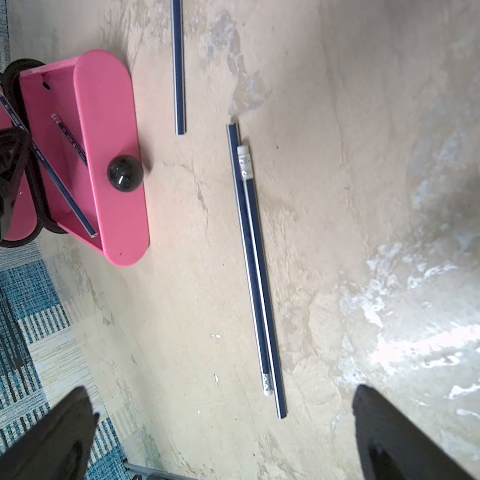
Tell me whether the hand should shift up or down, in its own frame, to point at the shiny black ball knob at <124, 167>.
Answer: Move up.
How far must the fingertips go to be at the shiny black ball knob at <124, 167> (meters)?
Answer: Estimated at 0.209 meters.
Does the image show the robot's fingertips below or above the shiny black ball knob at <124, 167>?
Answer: In the image, the robot's fingertips are below the shiny black ball knob at <124, 167>.
